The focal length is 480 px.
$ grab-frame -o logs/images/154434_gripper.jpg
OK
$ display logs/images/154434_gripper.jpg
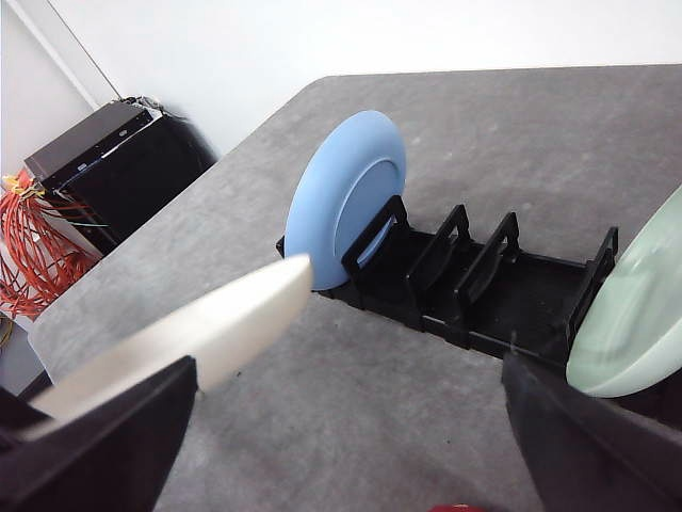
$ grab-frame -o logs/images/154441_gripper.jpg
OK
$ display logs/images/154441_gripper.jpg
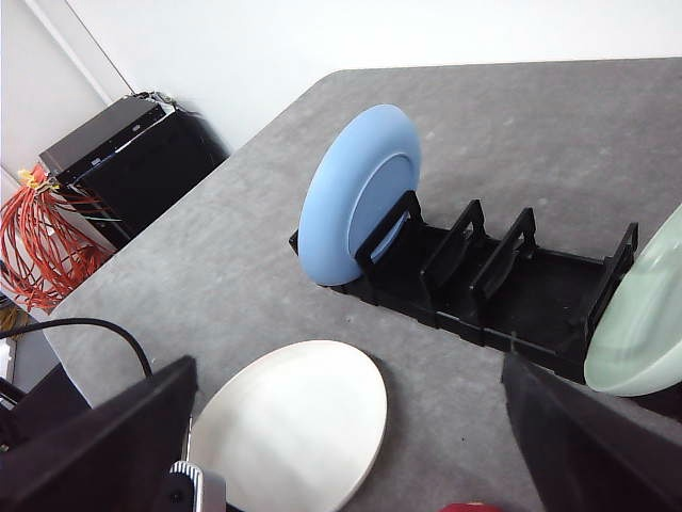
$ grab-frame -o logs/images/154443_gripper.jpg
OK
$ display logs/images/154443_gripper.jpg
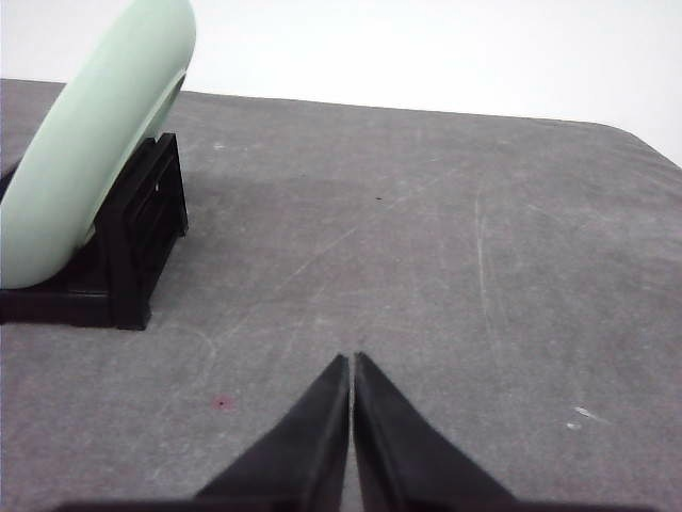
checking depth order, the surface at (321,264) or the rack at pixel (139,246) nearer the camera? the rack at pixel (139,246)
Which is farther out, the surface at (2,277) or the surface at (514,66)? the surface at (514,66)
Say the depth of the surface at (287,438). 0.081 meters
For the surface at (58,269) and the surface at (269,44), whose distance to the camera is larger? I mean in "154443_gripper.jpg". the surface at (269,44)
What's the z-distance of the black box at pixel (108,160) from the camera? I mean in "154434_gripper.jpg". 1.575 meters
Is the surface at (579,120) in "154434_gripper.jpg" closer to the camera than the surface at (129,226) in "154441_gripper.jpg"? yep
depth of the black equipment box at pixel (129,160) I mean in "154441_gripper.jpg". 1.607 meters
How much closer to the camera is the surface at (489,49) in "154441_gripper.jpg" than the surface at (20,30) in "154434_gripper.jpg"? 1.079 meters
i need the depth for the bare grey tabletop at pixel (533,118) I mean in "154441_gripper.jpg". 0.658 meters
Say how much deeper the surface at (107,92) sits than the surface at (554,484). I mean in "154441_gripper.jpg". 2.011 meters
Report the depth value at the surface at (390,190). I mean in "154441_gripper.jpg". 0.495 meters
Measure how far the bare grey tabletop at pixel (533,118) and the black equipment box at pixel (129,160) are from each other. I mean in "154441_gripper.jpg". 1.371 meters
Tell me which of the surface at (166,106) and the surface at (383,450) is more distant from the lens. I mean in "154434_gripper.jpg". the surface at (166,106)
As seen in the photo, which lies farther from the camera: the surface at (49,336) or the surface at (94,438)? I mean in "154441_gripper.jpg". the surface at (49,336)
